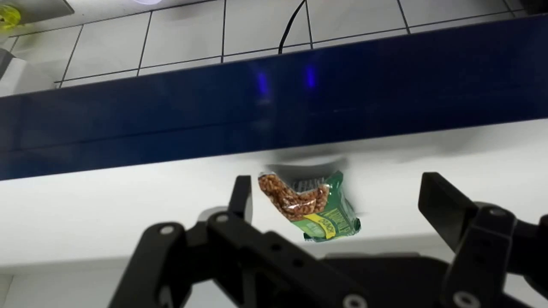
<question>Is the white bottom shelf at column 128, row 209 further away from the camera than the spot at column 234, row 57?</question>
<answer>No.</answer>
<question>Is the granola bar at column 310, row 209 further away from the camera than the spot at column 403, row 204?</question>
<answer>No.</answer>
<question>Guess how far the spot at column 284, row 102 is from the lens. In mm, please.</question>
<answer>191 mm.</answer>
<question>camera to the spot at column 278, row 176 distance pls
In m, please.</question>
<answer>0.206 m.</answer>
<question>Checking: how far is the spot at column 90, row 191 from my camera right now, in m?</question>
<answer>0.219 m.</answer>
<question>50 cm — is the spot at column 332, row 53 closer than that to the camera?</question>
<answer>Yes.</answer>
